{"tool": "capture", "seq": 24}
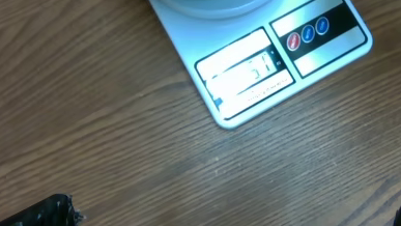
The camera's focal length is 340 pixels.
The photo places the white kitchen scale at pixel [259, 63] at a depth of 276 mm.
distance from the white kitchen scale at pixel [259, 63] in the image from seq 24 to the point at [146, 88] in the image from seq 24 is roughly 103 mm
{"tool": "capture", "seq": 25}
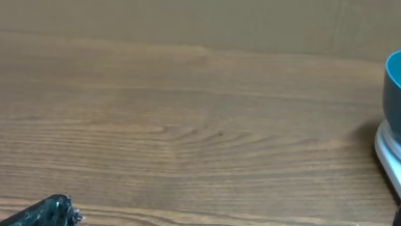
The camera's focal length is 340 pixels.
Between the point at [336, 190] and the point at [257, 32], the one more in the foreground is the point at [336, 190].
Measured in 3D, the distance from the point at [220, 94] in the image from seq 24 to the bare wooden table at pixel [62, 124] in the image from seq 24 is 143 mm.
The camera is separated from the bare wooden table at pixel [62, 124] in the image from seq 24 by 312 mm.
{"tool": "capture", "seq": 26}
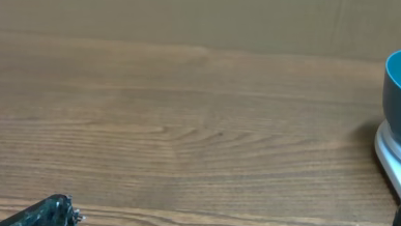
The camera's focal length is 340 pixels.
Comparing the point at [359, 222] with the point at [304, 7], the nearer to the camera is the point at [359, 222].
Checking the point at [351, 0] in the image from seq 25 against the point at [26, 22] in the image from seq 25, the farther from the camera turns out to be the point at [26, 22] in the image from seq 25.
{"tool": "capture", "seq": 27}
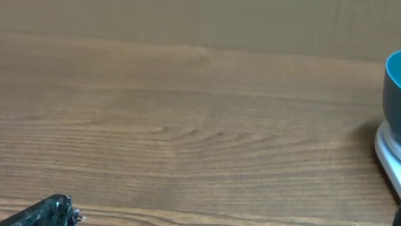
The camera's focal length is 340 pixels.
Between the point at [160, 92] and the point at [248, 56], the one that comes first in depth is the point at [160, 92].
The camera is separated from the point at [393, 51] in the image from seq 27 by 569 mm.
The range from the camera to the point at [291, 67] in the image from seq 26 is 548 mm.
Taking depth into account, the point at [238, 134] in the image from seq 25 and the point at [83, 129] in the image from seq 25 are 178 mm apart.
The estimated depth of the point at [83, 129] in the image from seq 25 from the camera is 403 mm.
